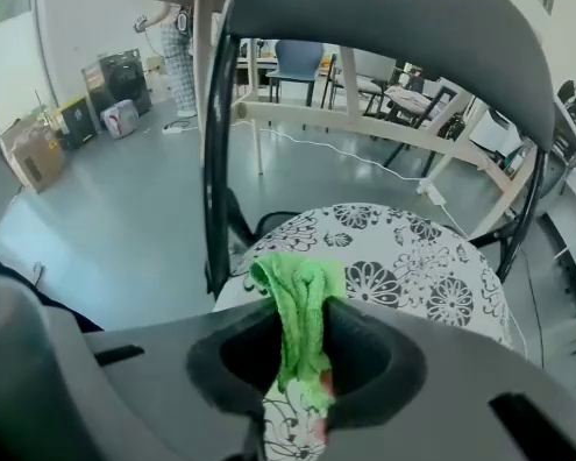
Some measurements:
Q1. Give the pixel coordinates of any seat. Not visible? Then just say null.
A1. 404,266

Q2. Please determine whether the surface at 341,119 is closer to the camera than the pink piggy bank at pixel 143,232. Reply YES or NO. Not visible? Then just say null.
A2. null

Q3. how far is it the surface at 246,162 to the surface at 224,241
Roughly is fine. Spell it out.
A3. nine hundred seventy-four millimetres

